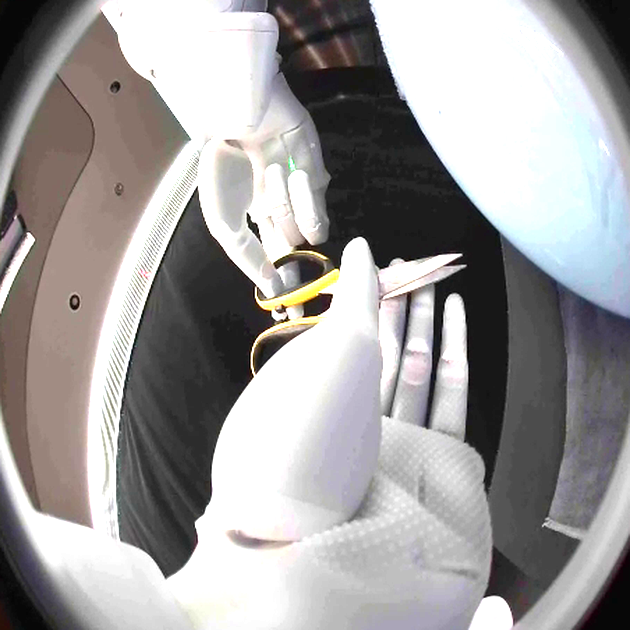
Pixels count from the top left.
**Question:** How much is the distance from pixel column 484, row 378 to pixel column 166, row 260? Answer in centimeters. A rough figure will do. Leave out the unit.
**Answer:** 167

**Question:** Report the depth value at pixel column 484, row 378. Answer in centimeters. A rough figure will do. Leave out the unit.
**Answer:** 39

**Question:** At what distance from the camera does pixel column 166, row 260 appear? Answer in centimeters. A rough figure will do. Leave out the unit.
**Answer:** 103

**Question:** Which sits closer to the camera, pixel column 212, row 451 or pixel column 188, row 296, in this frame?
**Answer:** pixel column 212, row 451

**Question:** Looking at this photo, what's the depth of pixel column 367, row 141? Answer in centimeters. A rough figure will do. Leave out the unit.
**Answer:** 73

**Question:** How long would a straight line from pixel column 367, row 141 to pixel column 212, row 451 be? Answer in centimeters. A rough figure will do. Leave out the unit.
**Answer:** 125

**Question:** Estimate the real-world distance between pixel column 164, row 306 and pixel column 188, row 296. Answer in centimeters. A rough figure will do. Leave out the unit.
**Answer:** 24

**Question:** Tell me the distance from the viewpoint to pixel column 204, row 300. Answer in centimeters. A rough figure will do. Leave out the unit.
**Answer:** 79

